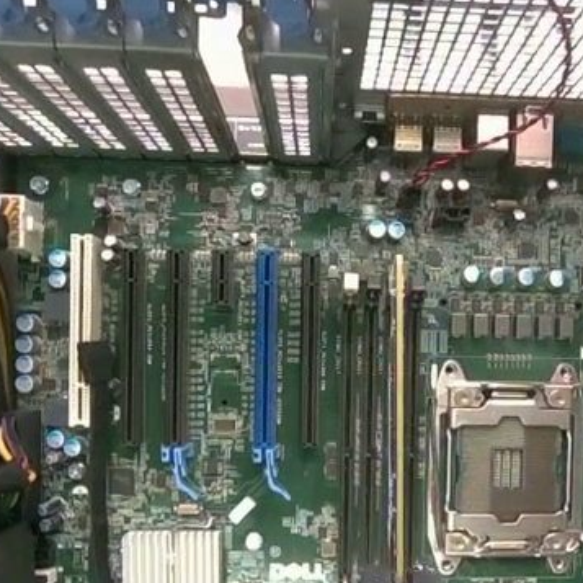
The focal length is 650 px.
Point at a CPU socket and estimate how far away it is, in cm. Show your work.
Pixel: (505, 461)
Endpoints: (505, 555), (508, 382)
Size in the image = √((508 − 505)² + (555 − 382)²) = 173 px
True size ≈ 8.3 cm
Distance from the camera = focal length × true size / size in the image = 650 × 8.3 / 173 = 31.2 cm
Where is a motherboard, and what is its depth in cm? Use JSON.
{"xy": [422, 330], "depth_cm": 30.8}
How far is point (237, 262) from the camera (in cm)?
30.1
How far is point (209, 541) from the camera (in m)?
0.297
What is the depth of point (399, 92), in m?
0.270
